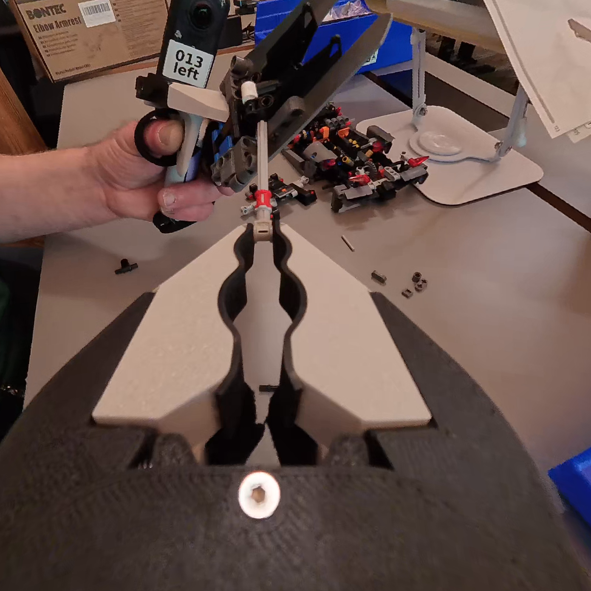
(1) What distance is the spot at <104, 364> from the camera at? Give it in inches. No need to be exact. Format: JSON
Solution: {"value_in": 3}
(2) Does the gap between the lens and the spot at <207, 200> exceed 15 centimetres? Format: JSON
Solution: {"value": true}
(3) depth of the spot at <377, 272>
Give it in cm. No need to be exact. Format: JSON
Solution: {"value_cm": 35}
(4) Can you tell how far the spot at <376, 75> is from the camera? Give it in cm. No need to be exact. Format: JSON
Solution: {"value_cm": 65}
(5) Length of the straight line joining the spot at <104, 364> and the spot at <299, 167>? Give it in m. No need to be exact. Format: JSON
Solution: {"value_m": 0.43}
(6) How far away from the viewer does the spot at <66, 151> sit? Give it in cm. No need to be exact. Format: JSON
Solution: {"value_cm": 29}
